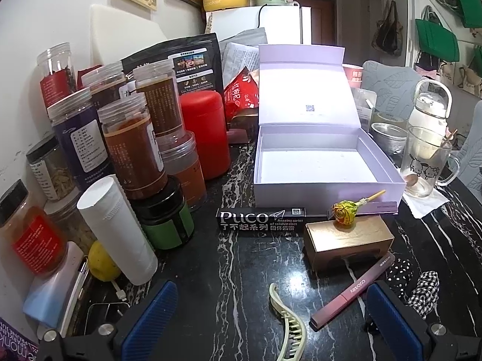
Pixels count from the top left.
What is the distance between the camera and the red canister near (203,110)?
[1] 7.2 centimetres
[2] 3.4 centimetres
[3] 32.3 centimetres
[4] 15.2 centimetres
3
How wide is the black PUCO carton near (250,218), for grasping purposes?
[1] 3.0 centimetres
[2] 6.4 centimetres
1
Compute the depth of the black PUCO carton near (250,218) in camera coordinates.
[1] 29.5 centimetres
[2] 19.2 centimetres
1
